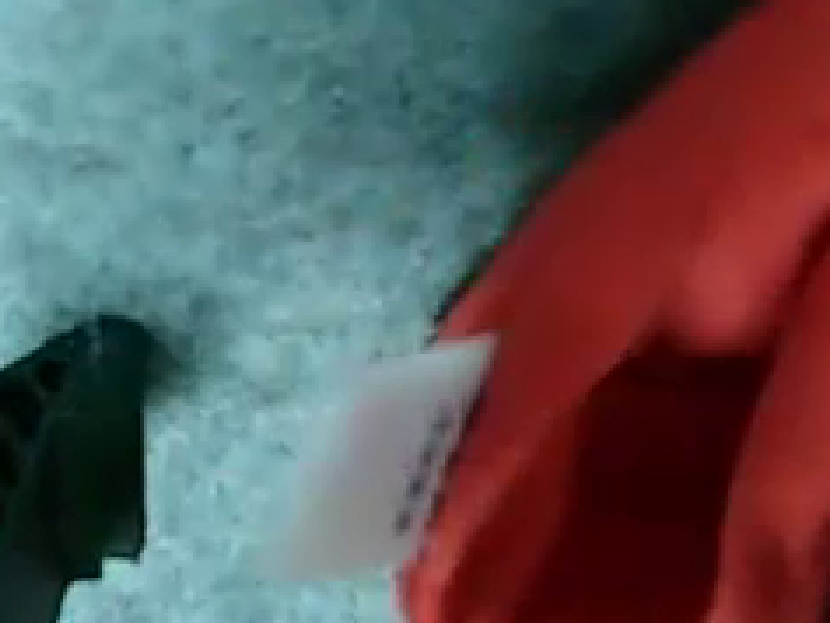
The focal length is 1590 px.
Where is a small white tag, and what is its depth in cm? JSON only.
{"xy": [376, 456], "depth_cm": 13.8}
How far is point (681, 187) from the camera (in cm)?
12.3
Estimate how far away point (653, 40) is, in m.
0.123
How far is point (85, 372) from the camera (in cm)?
12.1
